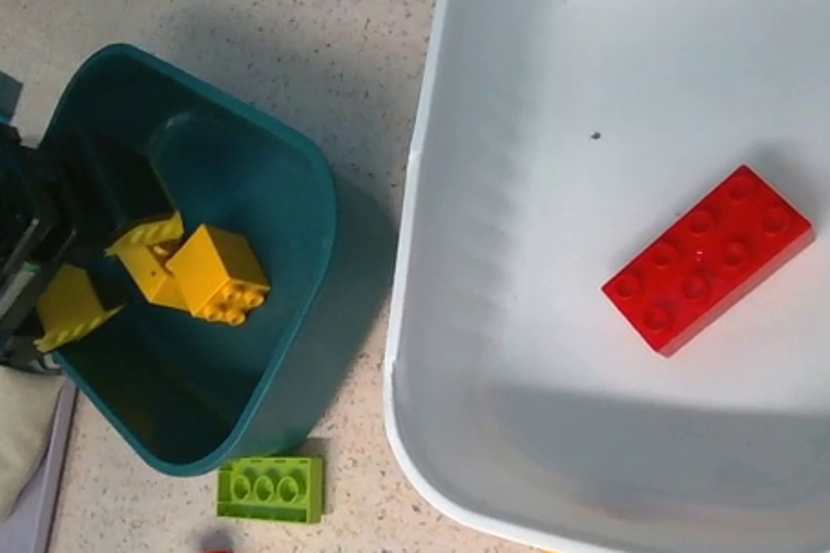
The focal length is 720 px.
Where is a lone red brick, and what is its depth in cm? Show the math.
Pixel: (708, 258)
Edges: (633, 325), (783, 197)
Apparent span = √((783 - 633)² + (325 - 197)²) = 197 px
Physical span ≈ 6.3 cm
Depth = focal length × physical span / apparent span = 720 × 6.3 / 197 = 23.0 cm
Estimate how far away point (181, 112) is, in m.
0.442
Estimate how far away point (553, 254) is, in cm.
29.6
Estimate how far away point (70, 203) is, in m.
0.302
